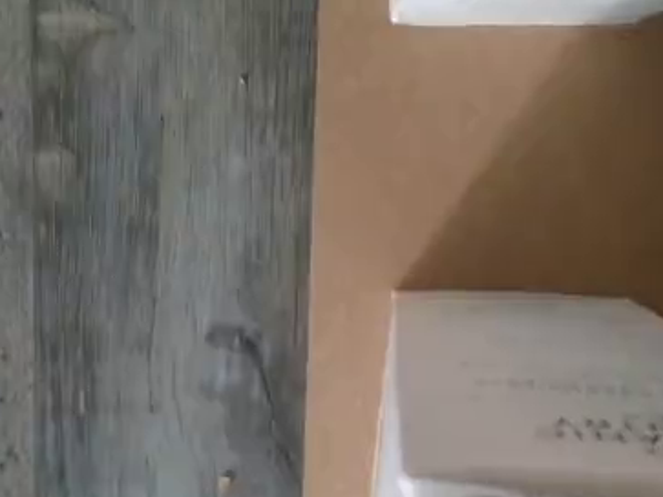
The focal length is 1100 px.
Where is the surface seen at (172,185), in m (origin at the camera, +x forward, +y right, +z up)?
(0.369, -0.053, 0.021)

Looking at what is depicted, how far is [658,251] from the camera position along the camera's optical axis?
0.980 ft

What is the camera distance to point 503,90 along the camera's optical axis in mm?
296

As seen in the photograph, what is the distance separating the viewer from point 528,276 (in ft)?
0.984

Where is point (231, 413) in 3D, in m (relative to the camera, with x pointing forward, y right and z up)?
(0.377, -0.034, -0.056)

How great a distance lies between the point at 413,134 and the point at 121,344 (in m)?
0.136

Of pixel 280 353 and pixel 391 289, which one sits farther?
pixel 280 353

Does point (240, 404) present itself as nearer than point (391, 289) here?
No

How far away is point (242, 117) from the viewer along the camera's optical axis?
1.205 feet

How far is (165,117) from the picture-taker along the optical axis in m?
0.366

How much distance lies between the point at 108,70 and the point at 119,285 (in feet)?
0.234

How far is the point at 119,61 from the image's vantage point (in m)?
0.364

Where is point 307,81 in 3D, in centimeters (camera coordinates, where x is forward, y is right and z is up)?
(36.7, -0.8, 5.6)

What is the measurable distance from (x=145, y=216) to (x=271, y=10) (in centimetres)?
8.0

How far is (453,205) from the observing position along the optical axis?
0.299m

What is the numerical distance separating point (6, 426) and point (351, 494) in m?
0.133

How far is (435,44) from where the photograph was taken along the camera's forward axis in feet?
0.967

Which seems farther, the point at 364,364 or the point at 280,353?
the point at 280,353

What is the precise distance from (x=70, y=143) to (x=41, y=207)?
0.023 m

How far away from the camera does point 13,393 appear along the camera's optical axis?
373 millimetres

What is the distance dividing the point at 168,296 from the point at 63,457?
65 millimetres
